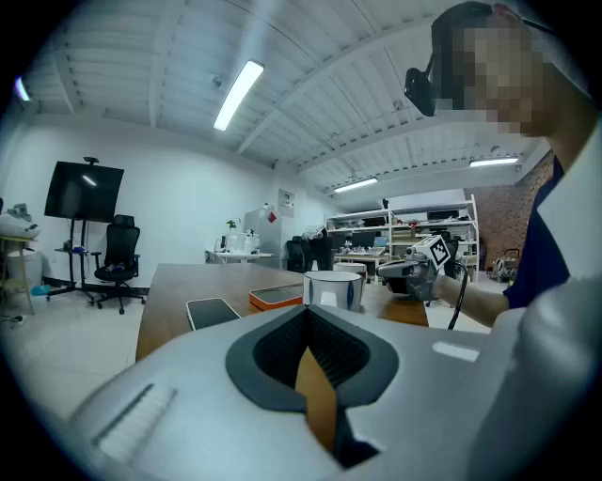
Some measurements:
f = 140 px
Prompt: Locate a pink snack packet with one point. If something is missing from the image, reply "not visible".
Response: not visible

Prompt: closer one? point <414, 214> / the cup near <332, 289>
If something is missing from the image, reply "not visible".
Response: The nearer one is the cup near <332, 289>.

